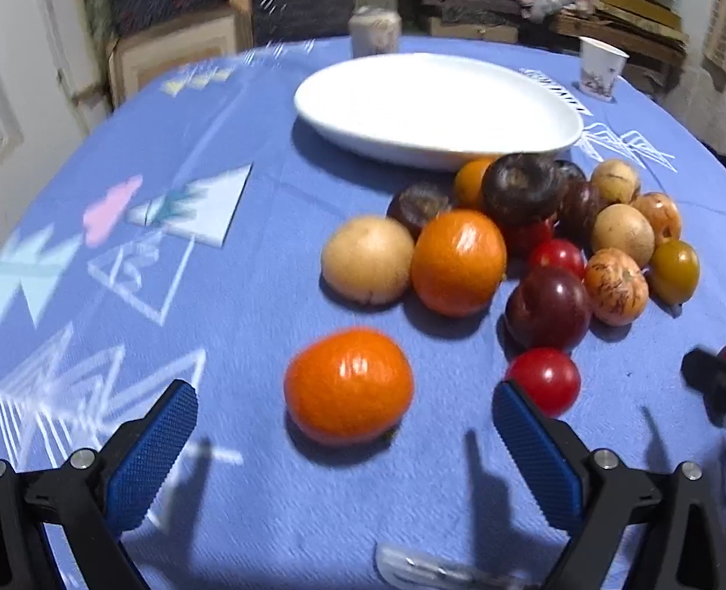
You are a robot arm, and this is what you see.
more distant: the round orange tangerine located at [348, 385] or the surface at [262, 189] = the surface at [262, 189]
measured distance the round orange tangerine located at [348, 385] to the surface at [185, 189] = 9.0 inches
the surface at [398, 149] vs the surface at [185, 189] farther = the surface at [185, 189]
Euclidean distance the surface at [398, 149] to the surface at [262, 189] = 4.0 inches
spatial distance the surface at [366, 408] to the surface at [426, 194] = 5.2 inches
